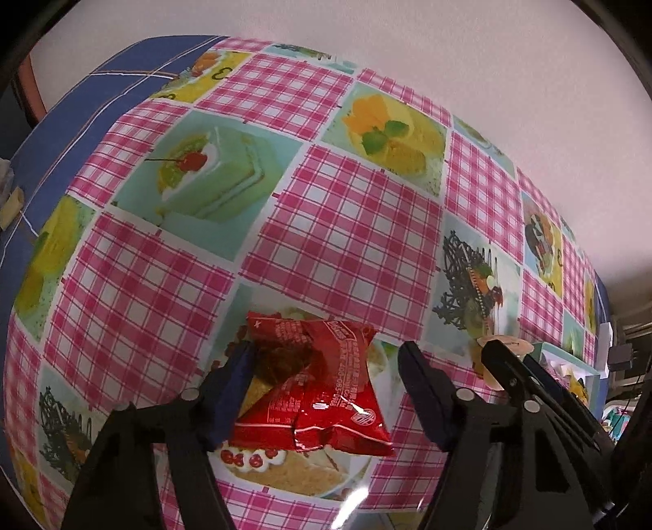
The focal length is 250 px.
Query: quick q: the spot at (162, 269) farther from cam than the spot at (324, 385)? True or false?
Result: True.
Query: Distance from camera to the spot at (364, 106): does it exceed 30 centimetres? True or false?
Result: False.
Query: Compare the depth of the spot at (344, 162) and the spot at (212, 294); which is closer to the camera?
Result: The spot at (212, 294).
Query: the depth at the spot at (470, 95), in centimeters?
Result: 20.8 centimetres.
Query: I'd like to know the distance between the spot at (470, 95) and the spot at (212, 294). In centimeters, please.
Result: 35.1 centimetres.
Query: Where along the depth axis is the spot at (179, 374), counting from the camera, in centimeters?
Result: 11.6 centimetres.
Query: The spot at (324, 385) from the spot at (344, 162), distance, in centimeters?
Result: 16.1 centimetres.
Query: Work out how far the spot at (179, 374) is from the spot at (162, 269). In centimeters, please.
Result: 6.3 centimetres.
